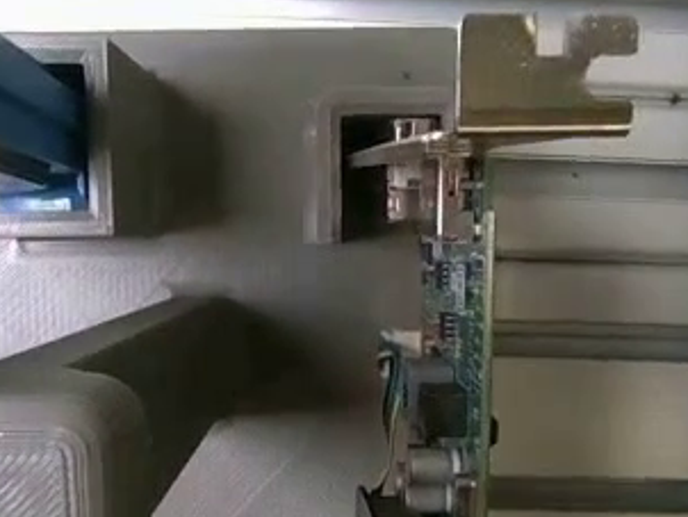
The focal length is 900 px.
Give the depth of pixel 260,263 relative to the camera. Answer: 0.213m
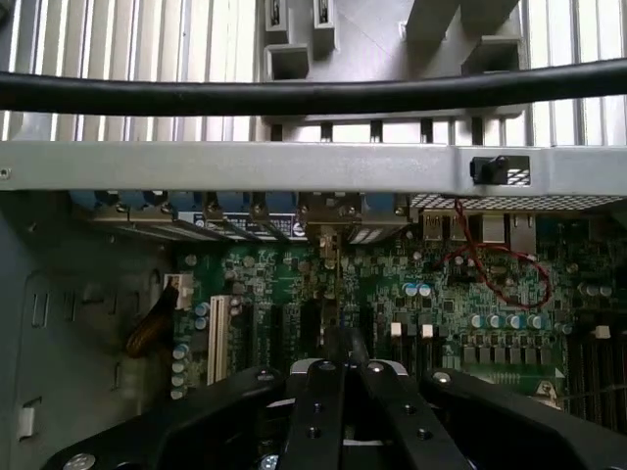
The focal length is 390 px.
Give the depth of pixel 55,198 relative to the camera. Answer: 0.159m
